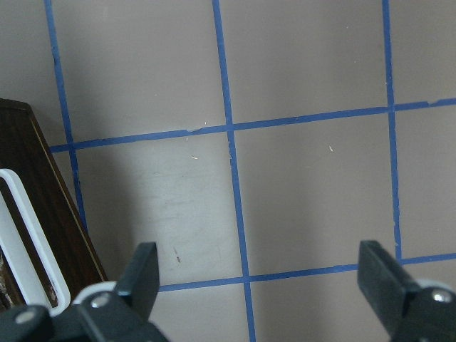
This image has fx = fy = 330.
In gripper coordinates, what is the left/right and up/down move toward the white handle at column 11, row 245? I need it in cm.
23.7 cm left; 7.2 cm down
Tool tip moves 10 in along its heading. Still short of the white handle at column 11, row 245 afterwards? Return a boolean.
false
